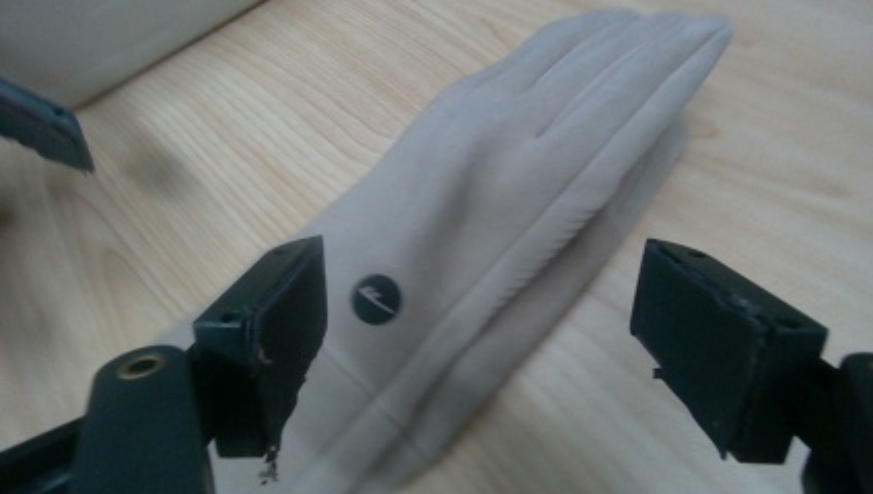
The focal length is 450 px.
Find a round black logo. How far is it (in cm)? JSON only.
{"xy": [377, 293], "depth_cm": 13.5}
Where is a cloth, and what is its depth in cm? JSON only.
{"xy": [480, 225], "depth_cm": 15.0}
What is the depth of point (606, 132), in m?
0.15
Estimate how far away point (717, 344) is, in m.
0.07
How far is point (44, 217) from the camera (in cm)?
21.6
